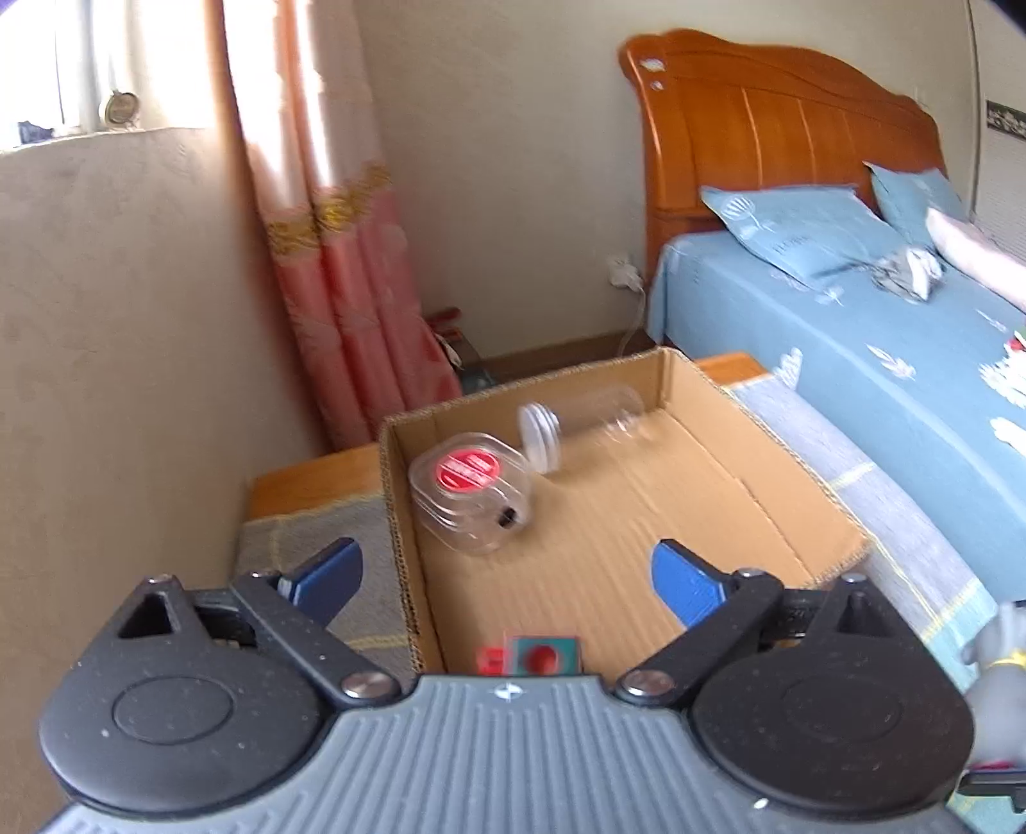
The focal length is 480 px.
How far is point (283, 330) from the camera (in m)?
0.670
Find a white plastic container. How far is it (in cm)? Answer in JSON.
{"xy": [472, 485], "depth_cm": 31.9}
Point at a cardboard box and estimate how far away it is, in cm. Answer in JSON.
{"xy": [703, 479], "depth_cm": 35.4}
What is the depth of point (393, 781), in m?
0.042
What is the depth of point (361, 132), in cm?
73.6
